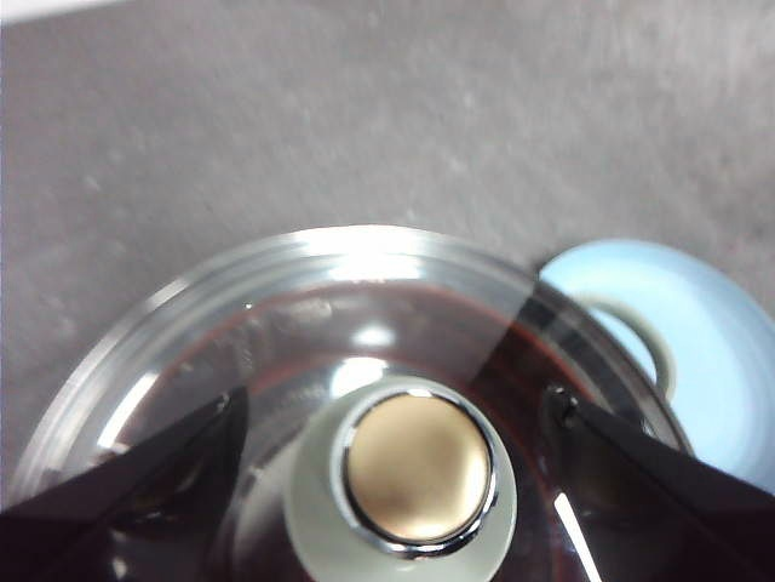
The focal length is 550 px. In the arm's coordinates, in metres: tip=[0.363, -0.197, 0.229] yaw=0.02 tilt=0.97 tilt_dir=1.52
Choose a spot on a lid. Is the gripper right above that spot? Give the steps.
Lid: at (310, 318)
Spot straight below the gripper: (387, 439)
Error right in the image ≈ -0.032 m
Error up in the image ≈ 0.095 m
Image right, in the arm's axes = (cos(yaw), sin(yaw)) = (cos(0.02), sin(0.02)) = (1.000, 0.020)
Image up, in the arm's axes = (-sin(yaw), cos(yaw)) = (-0.020, 1.000)
Move = error right * image right + error up * image up = -0.032 * (1.000, 0.020) + 0.095 * (-0.020, 1.000) = (-0.034, 0.094) m
New position = tip + move = (0.363, -0.197) + (-0.034, 0.094) = (0.329, -0.103) m
Distance to move = sqrt((-0.034)^2 + 0.094^2) = 0.100 m
Lined up (within 0.02 m)? 0.100 >= 0.02, so no
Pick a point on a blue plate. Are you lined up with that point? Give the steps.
Blue plate: at (709, 336)
Spot straight below the gripper: (387, 439)
Error right in the image ≈ 0.262 m
Error up in the image ≈ 0.159 m
Image right, in the arm's axes = (cos(yaw), sin(yaw)) = (cos(0.02), sin(0.02)) = (1.000, 0.020)
Image up, in the arm's axes = (-sin(yaw), cos(yaw)) = (-0.020, 1.000)
Move = error right * image right + error up * image up = 0.262 * (1.000, 0.020) + 0.159 * (-0.020, 1.000) = (0.259, 0.164) m
New position = tip + move = (0.363, -0.197) + (0.259, 0.164) = (0.622, -0.033) m
Distance to move = sqrt(0.259^2 + 0.164^2) = 0.307 m
Lined up (within 0.02 m)? 0.307 >= 0.02, so no
